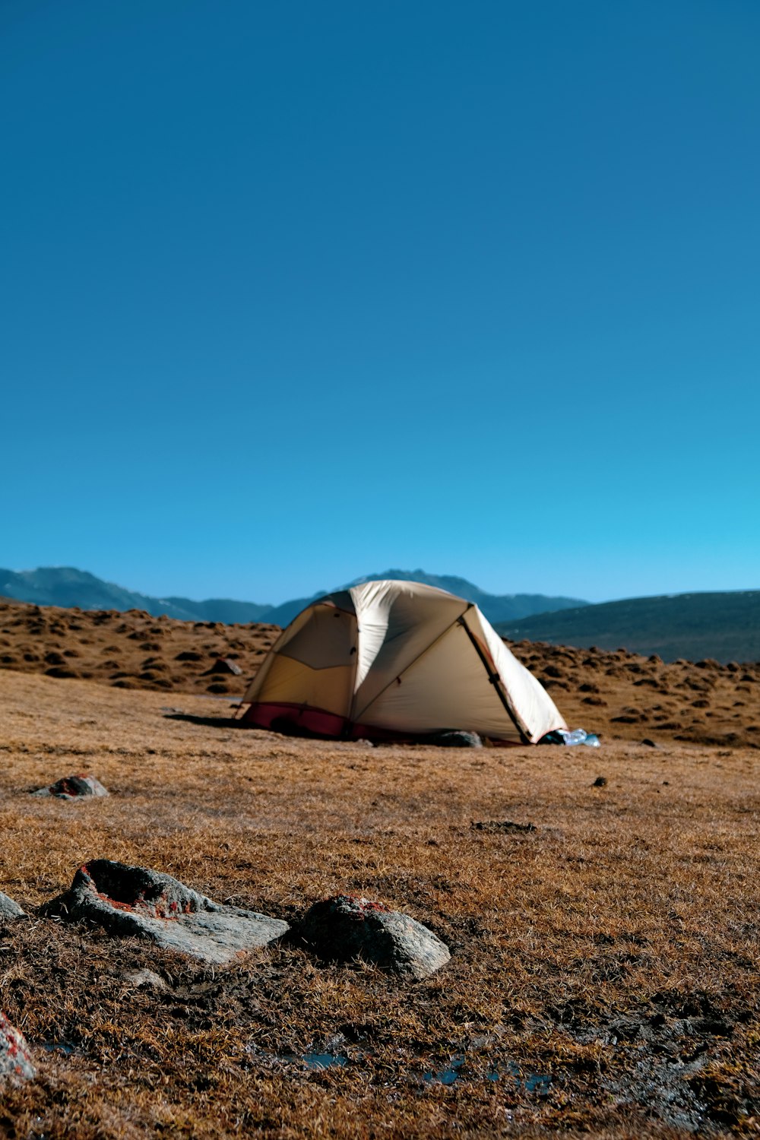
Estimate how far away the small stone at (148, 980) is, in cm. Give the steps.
Edges: (122, 977), (165, 981)
True span ~ 25.3 cm
Span in pixels = sqrt((165 - 122)**2 + (981 - 977)**2) = 43 px
Focal length ~ 850 px
Depth = focal length * true span / span in pixels = 850 * 25.3 / 43 = 500.1 cm
